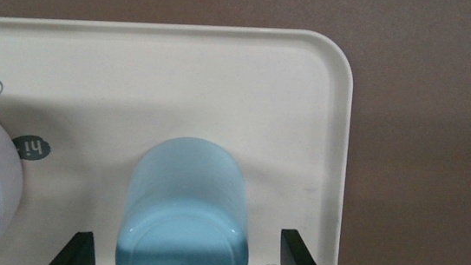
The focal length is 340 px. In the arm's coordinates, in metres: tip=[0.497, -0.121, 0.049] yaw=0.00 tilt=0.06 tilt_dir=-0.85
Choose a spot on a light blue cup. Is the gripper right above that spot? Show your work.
Light blue cup: pixel (181, 244)
Where the gripper would land: (188, 238)
Error right in the image ≈ -0.001 m
Error up in the image ≈ 0.014 m
Image right, in the arm's axes = (cos(yaw), sin(yaw)) = (cos(0.00), sin(0.00)) = (1.000, 0.000)
Image up, in the arm's axes = (-sin(yaw), cos(yaw)) = (0.000, 1.000)
Move = error right × image right + error up × image up = -0.001 × (1.000, 0.000) + 0.014 × (0.000, 1.000) = (-0.001, 0.014) m
Goal = tip + move = (0.497, -0.121) + (-0.001, 0.014) = (0.496, -0.107) m
Length of the move = √((-0.001)² + 0.014²) = 0.014 m
Lined up (within 0.02 m)? 0.014 < 0.02, so yes
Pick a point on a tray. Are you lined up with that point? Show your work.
Tray: pixel (84, 94)
Where the gripper would land: (188, 238)
Error right in the image ≈ -0.063 m
Error up in the image ≈ 0.068 m
Image right, in the arm's axes = (cos(yaw), sin(yaw)) = (cos(0.00), sin(0.00)) = (1.000, 0.000)
Image up, in the arm's axes = (-sin(yaw), cos(yaw)) = (0.000, 1.000)
Move = error right × image right + error up × image up = -0.063 × (1.000, 0.000) + 0.068 × (0.000, 1.000) = (-0.063, 0.068) m
Goal = tip + move = (0.497, -0.121) + (-0.063, 0.068) = (0.434, -0.053) m
Length of the move = √((-0.063)² + 0.068²) = 0.093 m
Lined up (within 0.02 m)? 0.093 ≥ 0.02, so no
